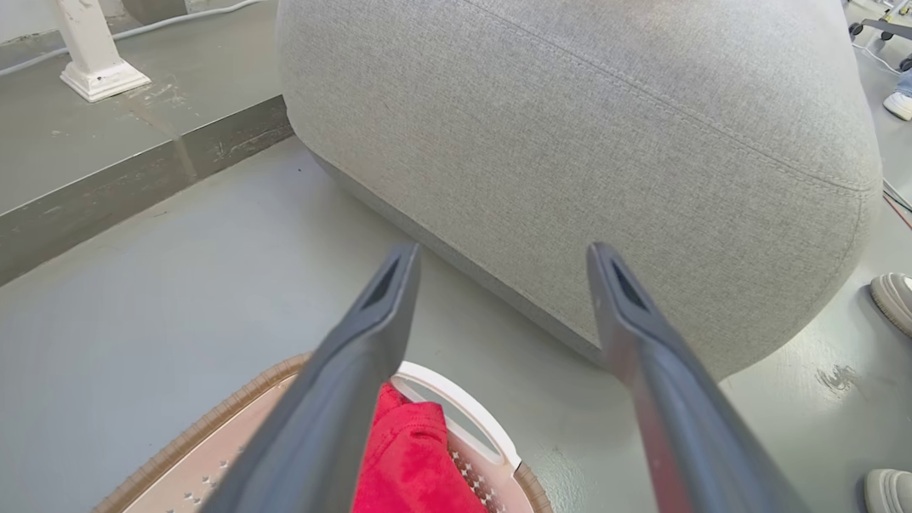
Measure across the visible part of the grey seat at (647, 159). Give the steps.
Real span ≈ 48.1 cm
Endpoints: (319, 159), (879, 159)
Span in the image = 879 - 319 = 560 px
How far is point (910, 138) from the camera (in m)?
1.30
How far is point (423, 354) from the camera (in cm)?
44.5
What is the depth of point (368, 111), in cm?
36.5
